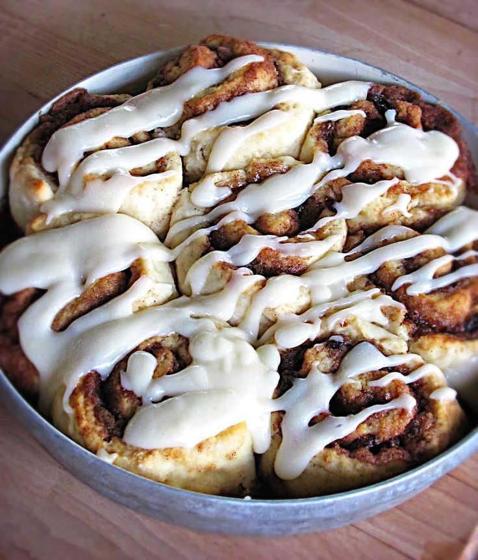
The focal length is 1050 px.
1. Before the grasp: does the cinnamon roll at (178,410) fit within a 10cm grip aperture?
a: No b: Yes
b: Yes
